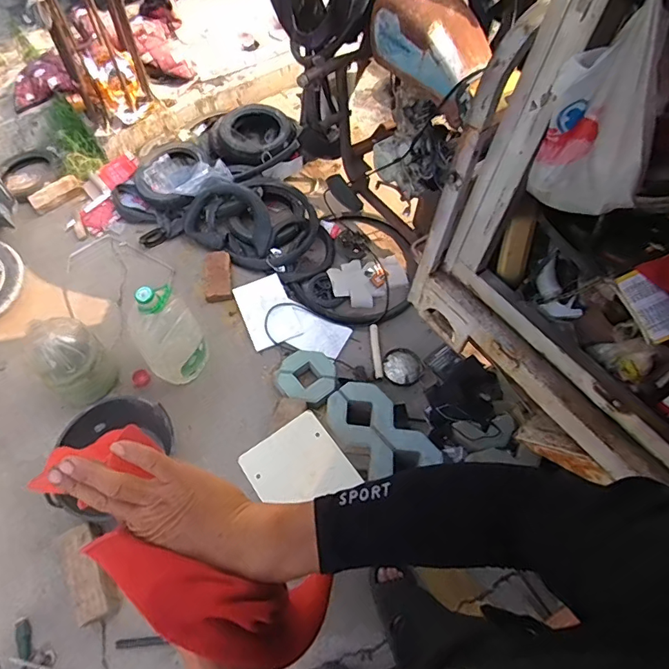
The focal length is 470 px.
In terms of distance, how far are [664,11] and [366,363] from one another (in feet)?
4.27

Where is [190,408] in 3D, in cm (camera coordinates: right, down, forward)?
(-51.6, 25.8, 167.5)

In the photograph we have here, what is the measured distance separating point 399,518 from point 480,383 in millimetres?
1381

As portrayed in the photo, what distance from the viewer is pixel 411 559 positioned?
40.7cm

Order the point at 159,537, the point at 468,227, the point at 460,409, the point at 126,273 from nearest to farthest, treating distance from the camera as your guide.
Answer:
1. the point at 159,537
2. the point at 468,227
3. the point at 460,409
4. the point at 126,273

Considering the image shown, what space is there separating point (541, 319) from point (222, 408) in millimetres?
1096

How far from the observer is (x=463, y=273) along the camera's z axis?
113.3cm

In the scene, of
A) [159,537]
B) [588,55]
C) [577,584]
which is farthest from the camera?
[588,55]

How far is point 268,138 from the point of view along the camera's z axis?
224.3 cm

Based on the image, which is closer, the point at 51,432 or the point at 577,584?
the point at 577,584

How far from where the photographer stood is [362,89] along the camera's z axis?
251.7 cm

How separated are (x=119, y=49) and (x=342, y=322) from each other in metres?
1.60

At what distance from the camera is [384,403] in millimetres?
1456

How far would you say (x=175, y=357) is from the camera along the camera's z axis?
1.67 meters

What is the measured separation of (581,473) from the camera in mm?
1084

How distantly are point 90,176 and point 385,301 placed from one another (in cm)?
153.4

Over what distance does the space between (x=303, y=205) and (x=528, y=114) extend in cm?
134.3

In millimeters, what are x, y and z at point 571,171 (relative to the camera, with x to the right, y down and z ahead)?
(405, -282, 810)

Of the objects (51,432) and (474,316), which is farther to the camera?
(51,432)

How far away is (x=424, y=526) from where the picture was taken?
410 millimetres

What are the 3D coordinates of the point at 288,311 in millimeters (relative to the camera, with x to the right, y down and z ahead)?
(-185, -96, 1854)

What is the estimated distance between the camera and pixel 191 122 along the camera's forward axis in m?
2.29
